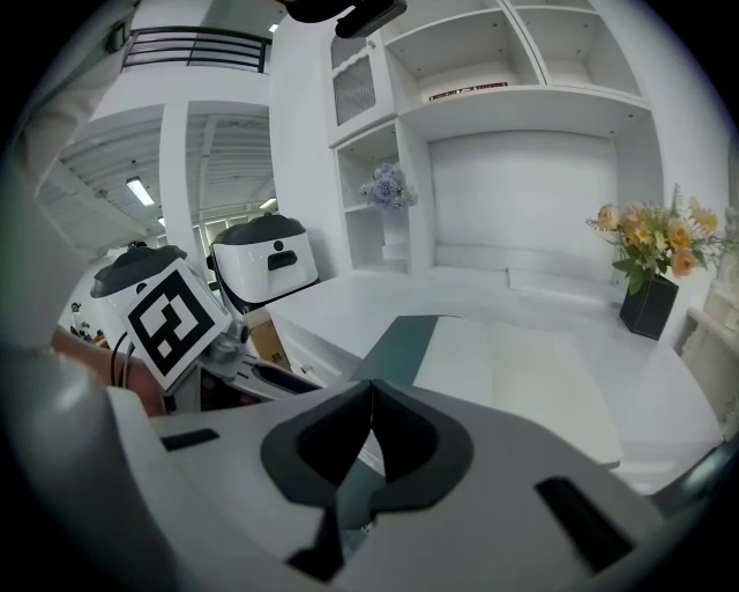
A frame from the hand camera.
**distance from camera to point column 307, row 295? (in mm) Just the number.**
528

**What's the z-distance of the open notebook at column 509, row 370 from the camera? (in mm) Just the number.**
175

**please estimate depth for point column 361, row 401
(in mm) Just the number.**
91

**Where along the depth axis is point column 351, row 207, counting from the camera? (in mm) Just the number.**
614

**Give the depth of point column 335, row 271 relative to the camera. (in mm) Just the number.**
1185

